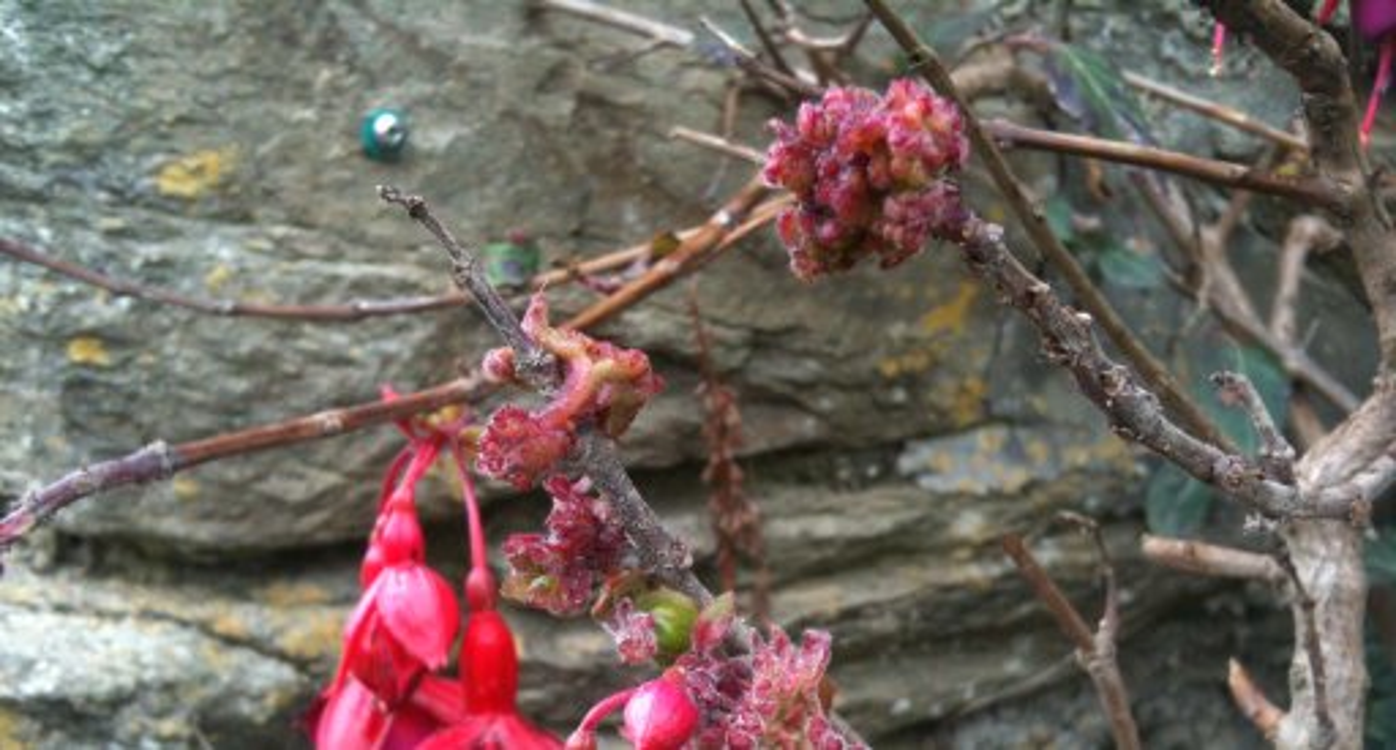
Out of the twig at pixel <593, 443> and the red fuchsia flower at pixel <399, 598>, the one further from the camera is the red fuchsia flower.
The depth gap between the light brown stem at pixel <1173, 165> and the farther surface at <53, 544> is 8.8cm.
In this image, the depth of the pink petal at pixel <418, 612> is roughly 35.4cm.
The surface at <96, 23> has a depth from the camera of 43.9cm.
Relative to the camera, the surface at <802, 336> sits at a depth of 48.4cm.
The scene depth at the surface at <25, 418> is 44.4cm.
